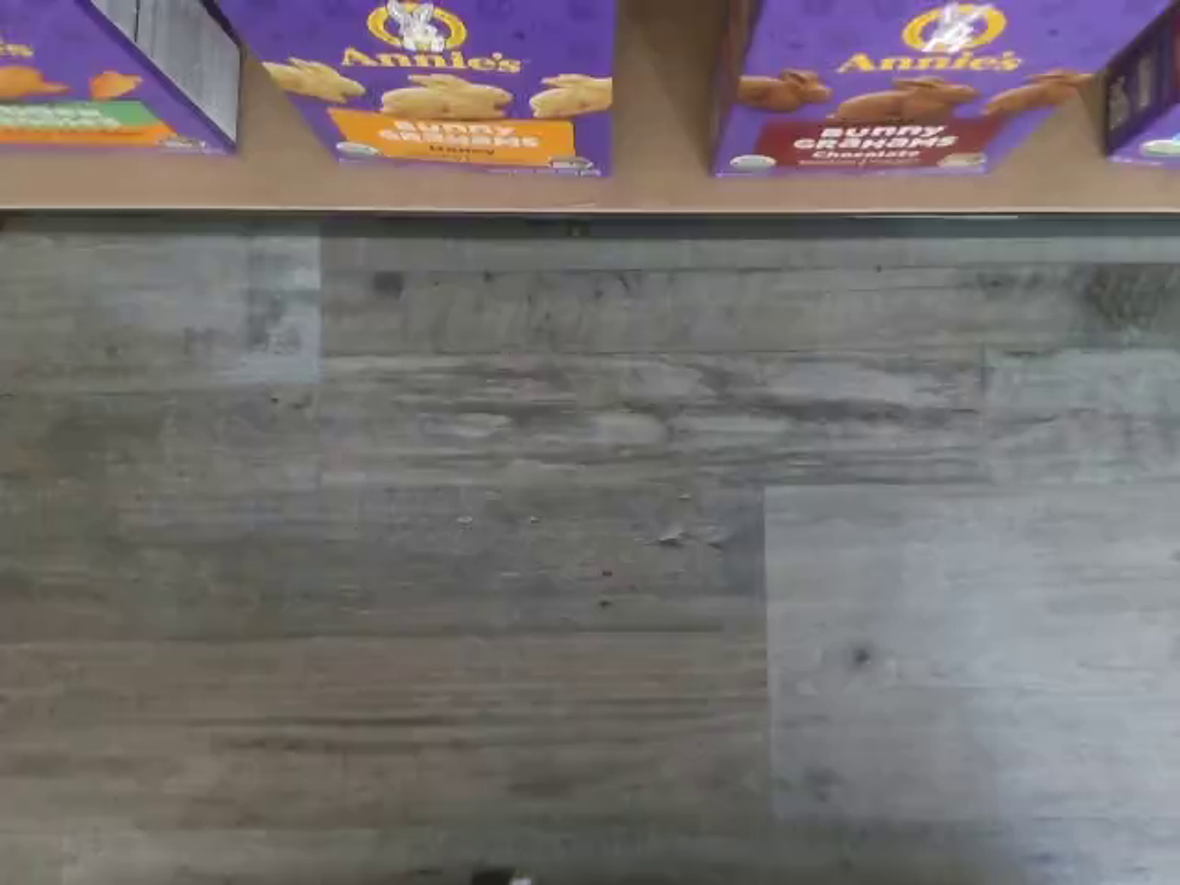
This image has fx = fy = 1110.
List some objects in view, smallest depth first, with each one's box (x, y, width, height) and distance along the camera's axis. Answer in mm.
purple cracker box: [219, 0, 399, 177], 439 mm
purple cracker box: [715, 0, 454, 175], 440 mm
purple cracker box: [0, 0, 240, 153], 450 mm

